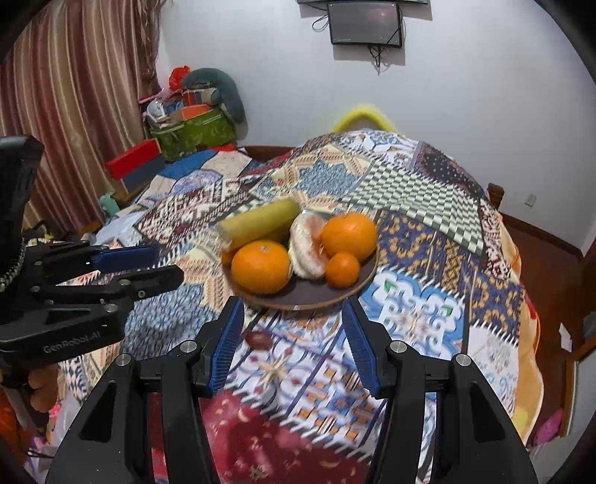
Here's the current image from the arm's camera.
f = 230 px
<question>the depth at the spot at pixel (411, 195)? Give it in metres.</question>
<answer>The depth is 0.396 m.</answer>
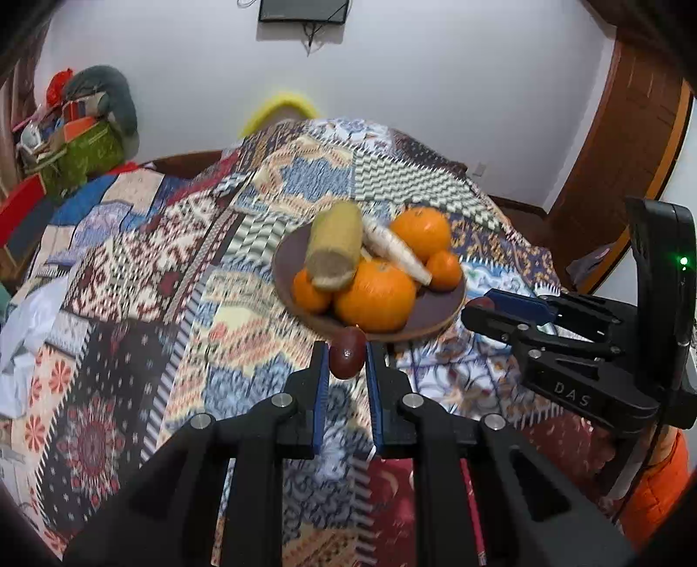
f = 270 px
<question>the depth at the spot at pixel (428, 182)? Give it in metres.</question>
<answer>The depth is 0.476 m.</answer>
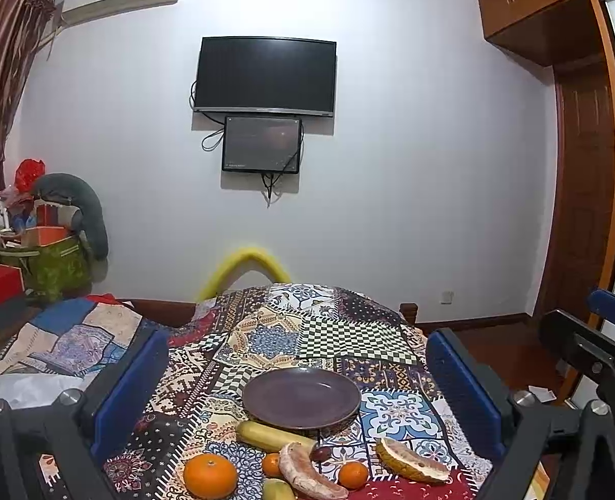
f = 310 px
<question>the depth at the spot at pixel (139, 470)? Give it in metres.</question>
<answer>The depth is 0.277 m.</answer>
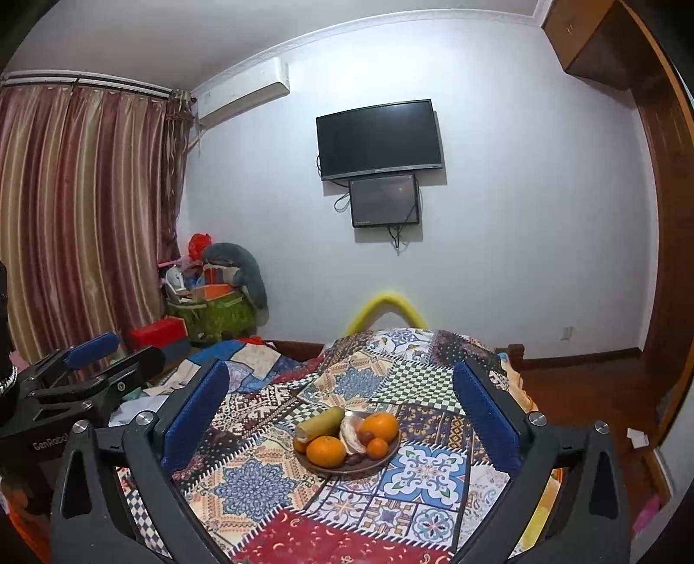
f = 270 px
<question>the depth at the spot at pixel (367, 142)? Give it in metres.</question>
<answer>The depth is 1.397 m.</answer>
